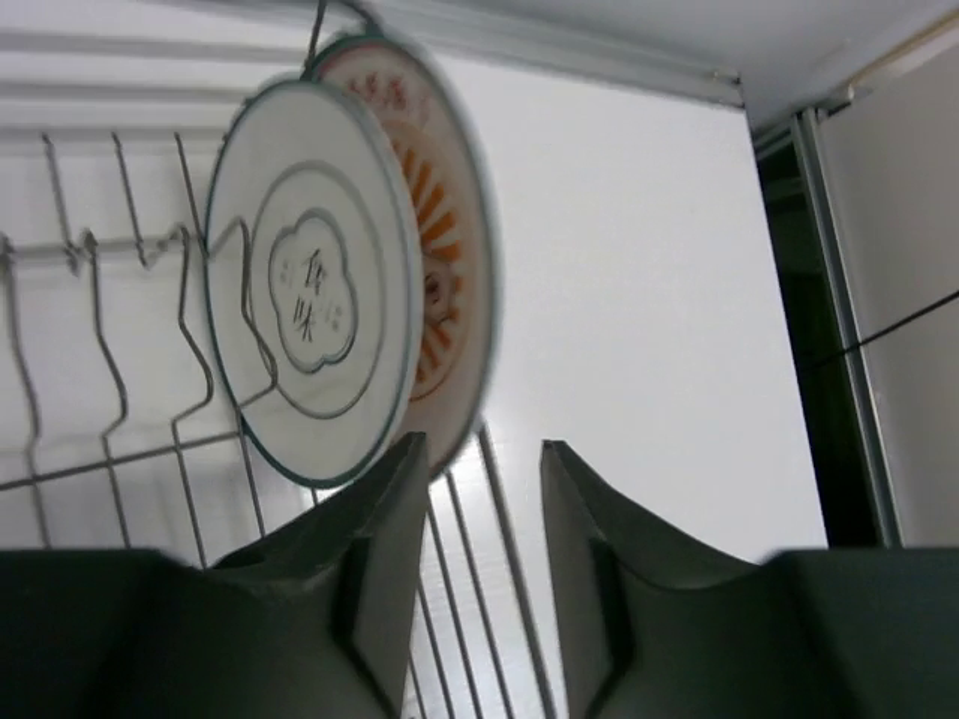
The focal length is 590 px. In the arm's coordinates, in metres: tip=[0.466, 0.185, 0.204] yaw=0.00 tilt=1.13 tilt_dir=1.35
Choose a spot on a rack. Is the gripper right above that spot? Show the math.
Rack: pixel (128, 453)
Going straight down, the gripper lands at: (326, 480)
Gap right in the image ≈ -0.103 m
Gap up in the image ≈ 0.013 m
Image right, in the arm's axes = (cos(yaw), sin(yaw)) = (cos(0.00), sin(0.00)) = (1.000, 0.000)
Image up, in the arm's axes = (-sin(yaw), cos(yaw)) = (0.000, 1.000)
Move = gap right × image right + gap up × image up = -0.103 × (1.000, 0.000) + 0.013 × (0.000, 1.000) = (-0.103, 0.013) m
Goal = tip + move = (0.466, 0.185) + (-0.103, 0.013) = (0.363, 0.198) m
Distance to move = √((-0.103)² + 0.013²) = 0.104 m
Lined up (within 0.02 m)? 0.104 ≥ 0.02, so no
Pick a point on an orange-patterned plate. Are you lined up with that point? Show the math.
Orange-patterned plate: pixel (370, 66)
Going straight down, the gripper lands at: (326, 480)
Gap right in the image ≈ -0.017 m (measured in the arm's xy plane; from this camera angle, the point appears right of the landing spot)
Gap up in the image ≈ 0.162 m
Image right, in the arm's axes = (cos(yaw), sin(yaw)) = (cos(0.00), sin(0.00)) = (1.000, 0.000)
Image up, in the arm's axes = (-sin(yaw), cos(yaw)) = (0.000, 1.000)
Move = gap right × image right + gap up × image up = -0.017 × (1.000, 0.000) + 0.162 × (0.000, 1.000) = (-0.017, 0.162) m
Goal = tip + move = (0.466, 0.185) + (-0.017, 0.162) = (0.449, 0.347) m
Distance to move = √((-0.017)² + 0.162²) = 0.163 m
Lined up (within 0.02 m)? 0.163 ≥ 0.02, so no
